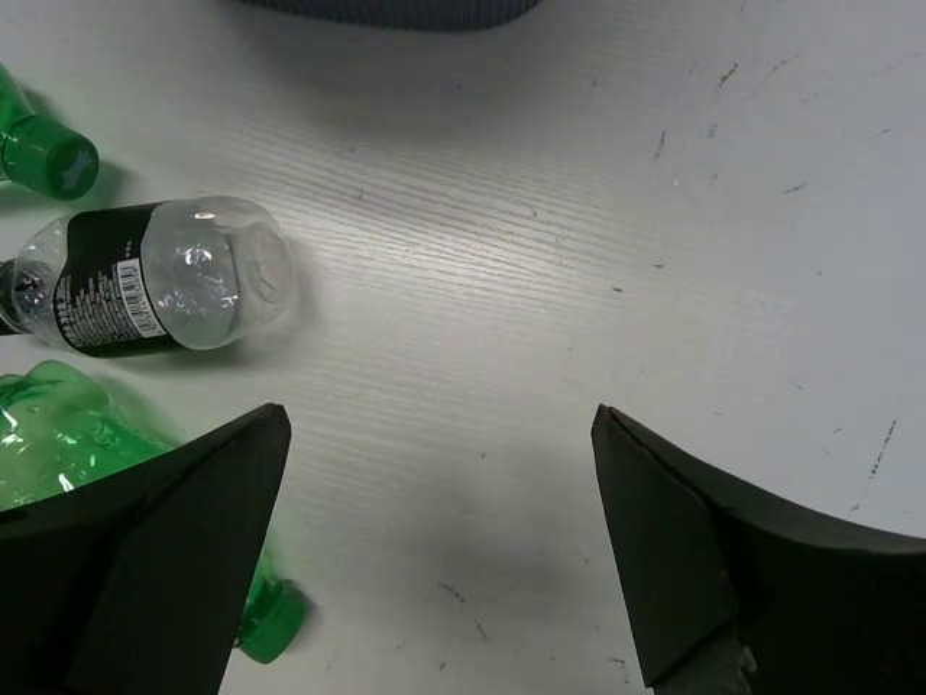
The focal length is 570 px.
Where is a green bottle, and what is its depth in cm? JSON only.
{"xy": [65, 437], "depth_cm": 21.9}
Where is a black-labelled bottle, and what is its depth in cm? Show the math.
Pixel: (194, 274)
Edge pixels: (140, 206), (150, 351)
Apparent size = √((150 − 140)² + (351 − 206)²) = 145 px
Actual size ≈ 5.5 cm
Distance = focal length × actual size ÷ apparent size = 570 × 5.5 ÷ 145 = 21.6 cm
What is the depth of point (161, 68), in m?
0.266
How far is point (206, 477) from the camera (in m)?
0.104
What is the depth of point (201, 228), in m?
0.209
